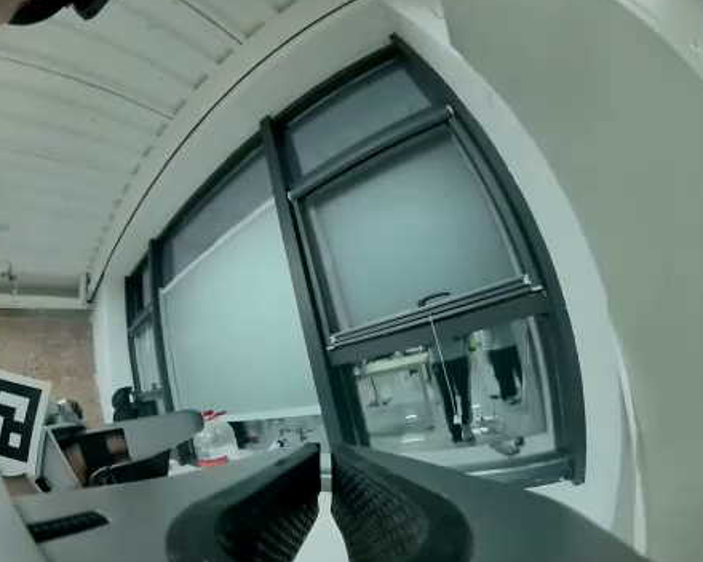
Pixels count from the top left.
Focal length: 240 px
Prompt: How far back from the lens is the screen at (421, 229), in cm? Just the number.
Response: 99.1

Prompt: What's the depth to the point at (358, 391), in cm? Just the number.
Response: 101.5

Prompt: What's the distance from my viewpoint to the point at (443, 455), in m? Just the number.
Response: 0.825

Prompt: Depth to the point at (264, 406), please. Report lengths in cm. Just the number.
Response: 114.5

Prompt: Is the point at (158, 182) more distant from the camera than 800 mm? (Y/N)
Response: Y

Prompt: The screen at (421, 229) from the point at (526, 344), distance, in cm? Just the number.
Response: 60.3

